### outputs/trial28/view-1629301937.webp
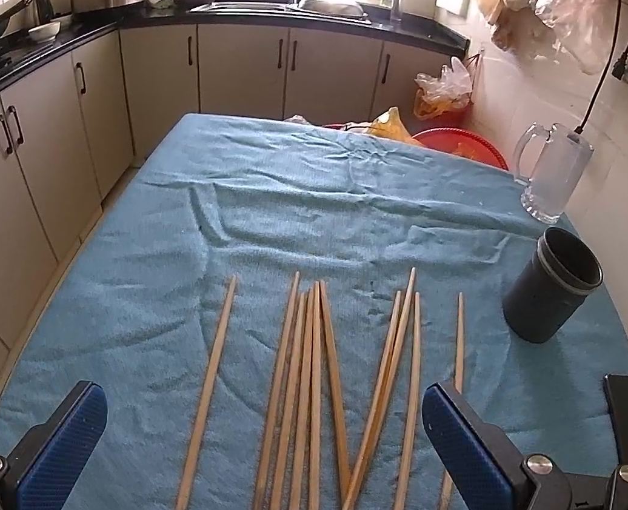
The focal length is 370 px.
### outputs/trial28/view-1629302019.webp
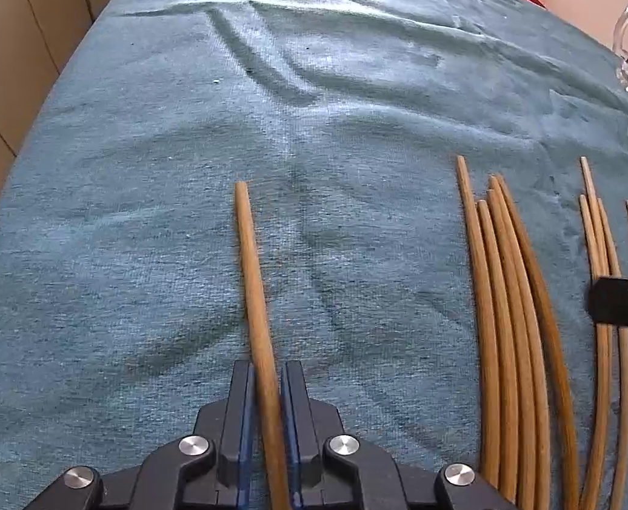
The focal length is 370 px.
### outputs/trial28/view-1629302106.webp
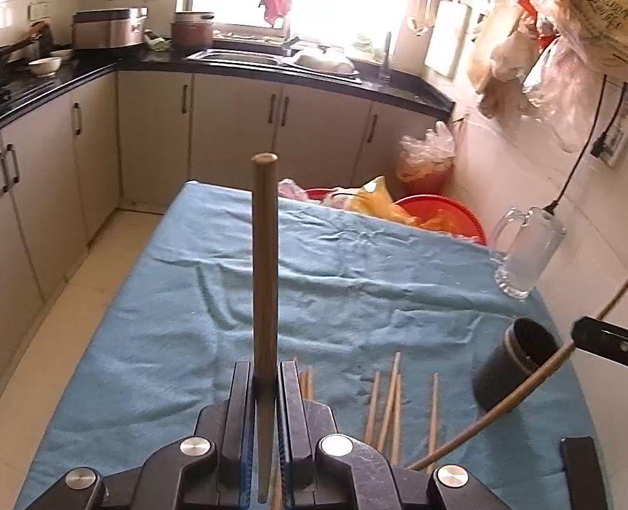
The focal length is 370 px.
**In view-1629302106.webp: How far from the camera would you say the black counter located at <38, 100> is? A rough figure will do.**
The black counter located at <38, 100> sits about 825 mm away.

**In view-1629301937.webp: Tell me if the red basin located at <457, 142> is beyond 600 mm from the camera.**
Yes

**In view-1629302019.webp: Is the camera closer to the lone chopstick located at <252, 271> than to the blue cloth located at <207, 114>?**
Yes

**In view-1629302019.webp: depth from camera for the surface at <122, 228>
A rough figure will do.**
The camera is 125 mm from the surface at <122, 228>.

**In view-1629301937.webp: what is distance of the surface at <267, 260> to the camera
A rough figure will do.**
It's roughly 369 mm from the lens.

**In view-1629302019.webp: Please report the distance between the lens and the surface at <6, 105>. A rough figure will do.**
710 mm.

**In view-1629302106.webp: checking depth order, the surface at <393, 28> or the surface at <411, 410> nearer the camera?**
The surface at <411, 410> is closer.

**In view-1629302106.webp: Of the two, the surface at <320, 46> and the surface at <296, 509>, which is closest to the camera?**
It looks like the surface at <296, 509> is nearer.

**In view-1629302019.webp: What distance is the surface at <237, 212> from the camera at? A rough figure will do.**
137 mm, roughly.

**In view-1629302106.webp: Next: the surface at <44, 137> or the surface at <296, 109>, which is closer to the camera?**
the surface at <44, 137>

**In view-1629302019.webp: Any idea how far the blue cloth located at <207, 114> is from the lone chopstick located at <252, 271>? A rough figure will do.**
About 80 mm, straight-line.

